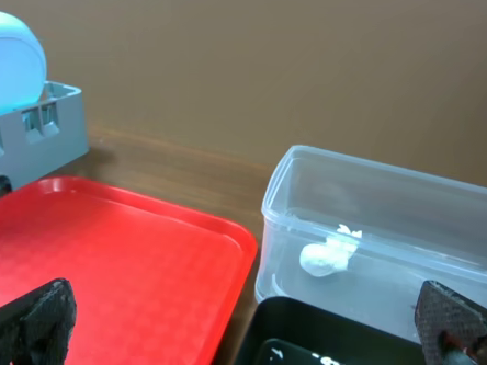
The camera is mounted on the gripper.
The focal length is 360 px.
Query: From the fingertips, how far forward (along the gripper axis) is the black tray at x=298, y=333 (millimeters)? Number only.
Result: 145
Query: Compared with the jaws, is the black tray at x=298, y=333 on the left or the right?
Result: right
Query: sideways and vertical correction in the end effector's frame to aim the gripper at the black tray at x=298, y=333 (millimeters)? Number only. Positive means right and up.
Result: 44, -184
